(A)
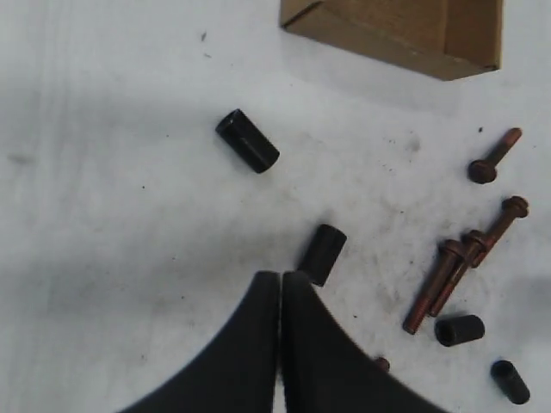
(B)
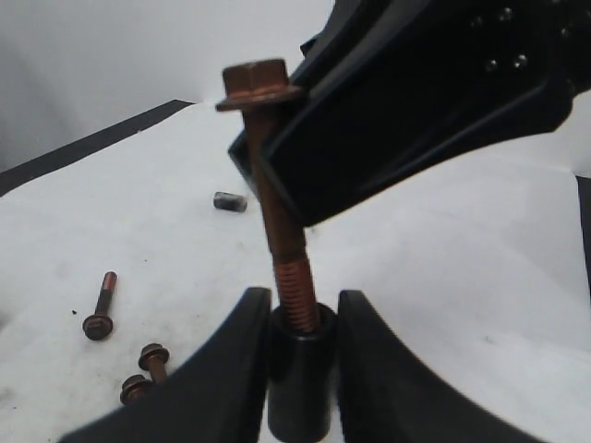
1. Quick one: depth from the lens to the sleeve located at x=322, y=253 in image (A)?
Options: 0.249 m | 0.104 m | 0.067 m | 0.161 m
0.249 m
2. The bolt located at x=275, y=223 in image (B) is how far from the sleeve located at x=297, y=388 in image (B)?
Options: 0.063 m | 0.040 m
0.040 m
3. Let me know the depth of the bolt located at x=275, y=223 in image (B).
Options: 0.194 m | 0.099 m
0.099 m
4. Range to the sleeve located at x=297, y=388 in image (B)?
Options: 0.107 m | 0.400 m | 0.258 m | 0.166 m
0.107 m
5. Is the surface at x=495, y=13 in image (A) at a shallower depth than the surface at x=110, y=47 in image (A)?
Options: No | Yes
No
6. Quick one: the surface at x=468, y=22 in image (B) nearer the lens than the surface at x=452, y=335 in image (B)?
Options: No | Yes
Yes
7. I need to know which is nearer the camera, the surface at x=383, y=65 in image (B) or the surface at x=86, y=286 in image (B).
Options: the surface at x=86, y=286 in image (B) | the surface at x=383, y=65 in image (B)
the surface at x=383, y=65 in image (B)
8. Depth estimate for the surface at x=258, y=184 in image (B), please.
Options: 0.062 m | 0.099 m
0.099 m
